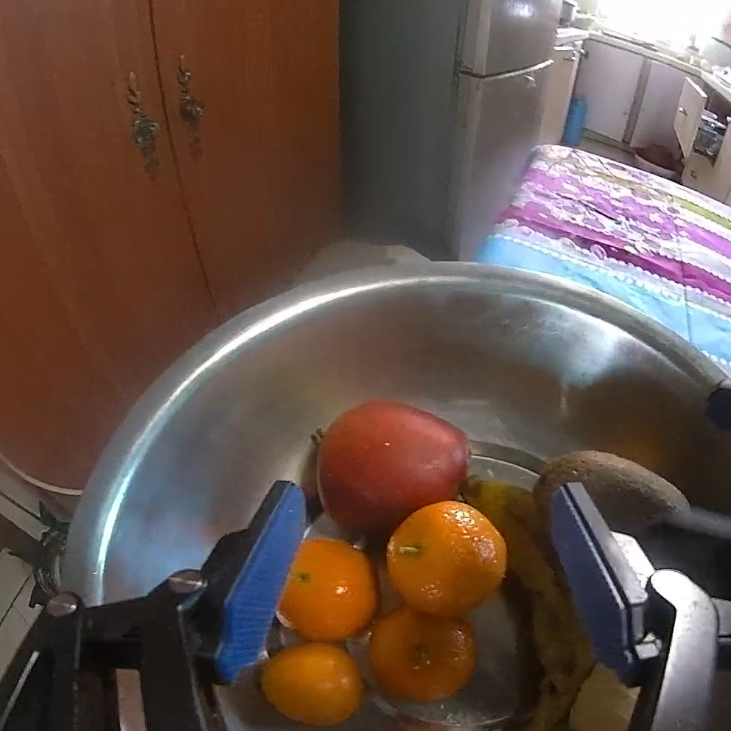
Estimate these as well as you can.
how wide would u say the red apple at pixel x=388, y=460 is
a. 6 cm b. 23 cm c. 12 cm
a.

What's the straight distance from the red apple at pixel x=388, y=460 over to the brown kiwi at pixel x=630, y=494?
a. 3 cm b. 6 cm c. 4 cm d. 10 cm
d.

